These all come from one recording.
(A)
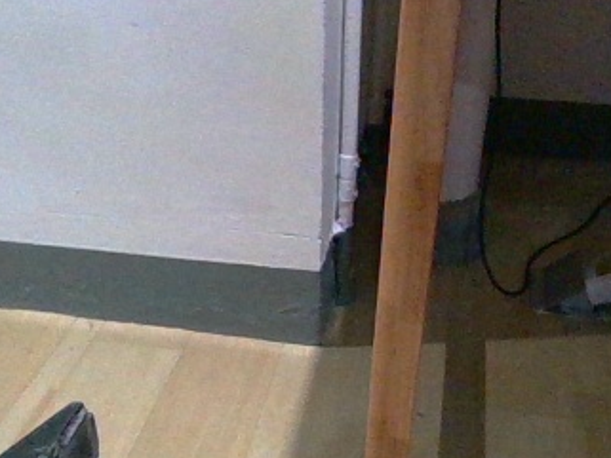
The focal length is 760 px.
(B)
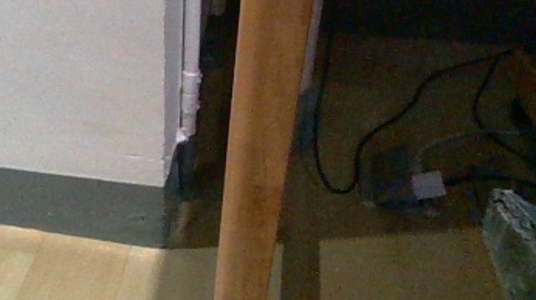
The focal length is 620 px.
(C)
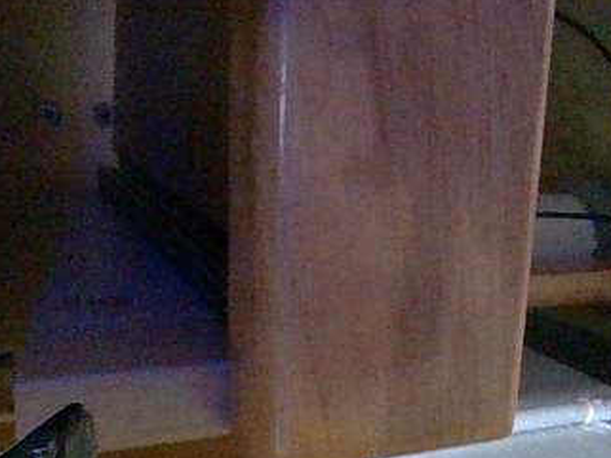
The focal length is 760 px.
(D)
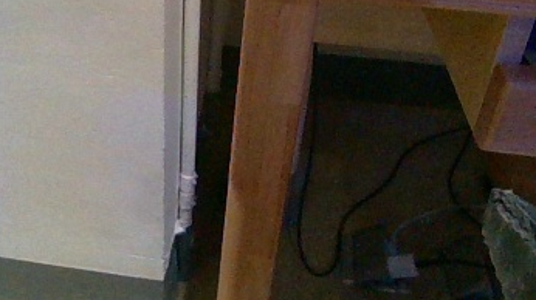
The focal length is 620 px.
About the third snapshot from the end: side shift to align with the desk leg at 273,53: Right by 4.3 cm
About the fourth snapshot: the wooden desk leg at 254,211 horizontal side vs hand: Right
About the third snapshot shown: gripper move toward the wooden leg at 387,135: Left by 0.0 cm, up by 3.3 cm, forward by 2.6 cm
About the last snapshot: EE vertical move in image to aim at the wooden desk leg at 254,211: Down
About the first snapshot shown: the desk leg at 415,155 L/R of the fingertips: Right
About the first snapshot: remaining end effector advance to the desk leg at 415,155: 40.1 cm
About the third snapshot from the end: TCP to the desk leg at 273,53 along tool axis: 23.3 cm
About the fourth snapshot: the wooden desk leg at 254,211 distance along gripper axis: 24.2 cm
